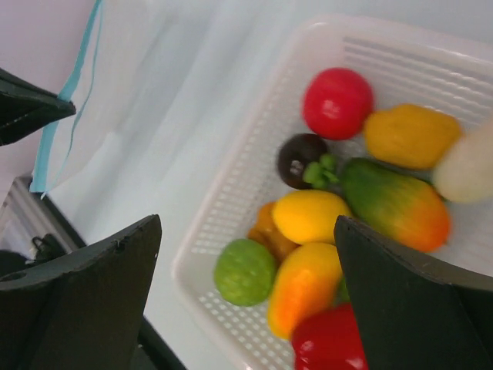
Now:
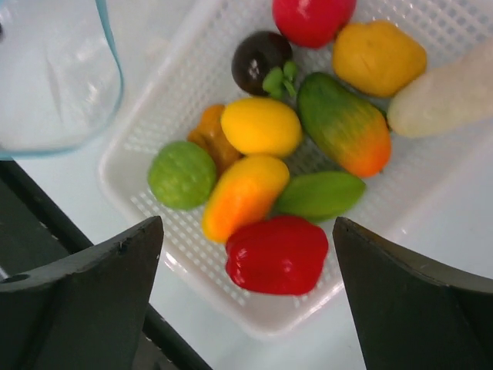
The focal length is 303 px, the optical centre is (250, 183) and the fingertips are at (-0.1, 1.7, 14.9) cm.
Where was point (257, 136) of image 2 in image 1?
[307, 226]
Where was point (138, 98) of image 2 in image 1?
[199, 206]
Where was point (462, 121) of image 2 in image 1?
out of view
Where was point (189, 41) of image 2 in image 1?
[235, 155]
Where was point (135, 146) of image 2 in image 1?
[201, 249]
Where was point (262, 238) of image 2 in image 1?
[326, 328]
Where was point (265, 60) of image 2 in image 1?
[303, 157]
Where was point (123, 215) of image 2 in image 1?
[192, 313]
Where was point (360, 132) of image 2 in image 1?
[408, 206]
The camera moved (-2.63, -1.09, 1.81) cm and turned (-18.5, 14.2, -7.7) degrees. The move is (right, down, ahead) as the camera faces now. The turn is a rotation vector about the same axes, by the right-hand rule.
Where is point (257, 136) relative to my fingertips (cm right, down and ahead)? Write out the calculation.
Same point in image 1: (307, 226)
Lens distortion: small
Corrected for the turn = (307, 226) rotated by (18.5, -14.2, 7.7) degrees = (231, 129)
Parallax in x = 231 - 257 = -26 px
Pixels from centre = 231 - 250 = -19 px
Depth = (focal length * move right - pixels from centre * move ahead) / parallax = (303 * (-2.63) - (-19) * 1.81) / (-26) = (-796.89 - (-34.39)) / (-26) = -762.5 / (-26) = 29.3 cm
Right of the camera = (x - centre x) * depth / focal length = (257 - 250) * 29.3 / 303 = 0.7 cm
Down from the camera = (y - centre y) * depth / focal length = (136 - 183) * 29.3 / 303 = -4.5 cm
Offset = (right, down, depth) - fingertips = (0.7, -4.5, 29.3) - (-0.1, 1.7, 14.9) = (0.8, -6.2, 14.4) cm
If I closed now, would that point be between the fingertips? no
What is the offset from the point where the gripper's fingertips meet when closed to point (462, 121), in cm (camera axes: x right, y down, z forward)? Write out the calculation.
Same point in image 1: out of view, so can't triangulate
Depth by eye: about 23.8 cm
Right of the camera: about 16.8 cm
Down from the camera: about -4.9 cm
Offset = (right, down, depth) - fingertips = (16.8, -4.9, 23.8) - (-0.1, 1.7, 14.9) = (16.9, -6.6, 8.9) cm
If I closed now, would that point be between the fingertips? no
